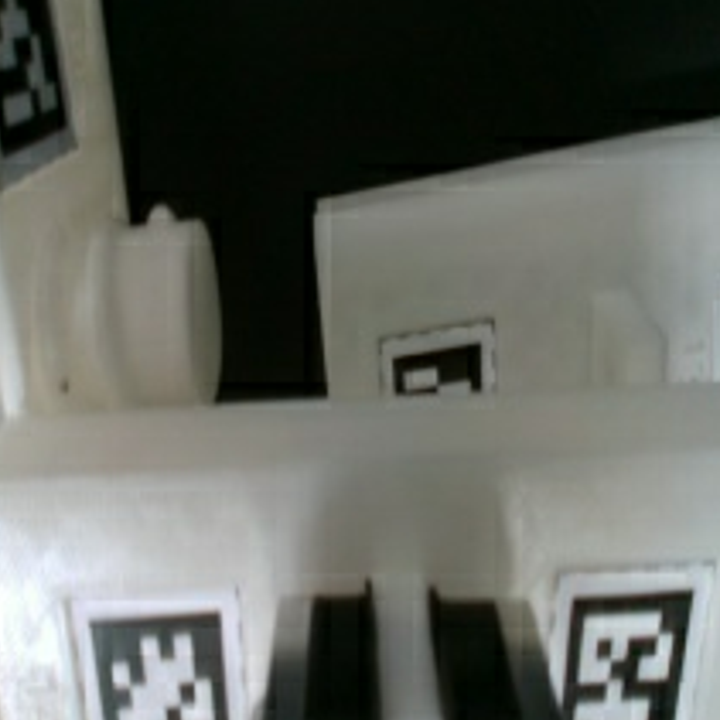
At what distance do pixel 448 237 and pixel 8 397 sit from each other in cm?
8.2

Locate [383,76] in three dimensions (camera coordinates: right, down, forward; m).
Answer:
(0.005, -0.036, 0.120)

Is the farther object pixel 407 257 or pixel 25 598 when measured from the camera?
pixel 407 257

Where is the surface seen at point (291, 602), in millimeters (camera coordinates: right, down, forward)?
(-9, 19, 74)

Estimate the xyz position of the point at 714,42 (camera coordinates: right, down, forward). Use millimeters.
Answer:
(78, -39, 117)

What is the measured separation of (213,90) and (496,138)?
64 mm

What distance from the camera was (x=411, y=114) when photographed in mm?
122

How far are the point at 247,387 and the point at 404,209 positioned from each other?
48mm

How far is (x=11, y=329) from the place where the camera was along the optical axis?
0.281ft

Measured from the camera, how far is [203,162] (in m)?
0.124

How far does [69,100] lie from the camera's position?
4.06 inches

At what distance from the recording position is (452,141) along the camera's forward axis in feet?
0.403

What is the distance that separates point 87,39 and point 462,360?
87 mm

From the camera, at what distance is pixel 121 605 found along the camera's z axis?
2.93 inches

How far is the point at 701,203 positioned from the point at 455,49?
2.13 inches

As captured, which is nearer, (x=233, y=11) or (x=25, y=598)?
(x=25, y=598)

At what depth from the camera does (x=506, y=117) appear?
121 millimetres

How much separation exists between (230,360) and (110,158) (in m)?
0.037

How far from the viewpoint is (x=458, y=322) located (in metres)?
0.118

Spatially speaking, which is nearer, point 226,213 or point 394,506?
point 394,506

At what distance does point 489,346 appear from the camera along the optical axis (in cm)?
11.8
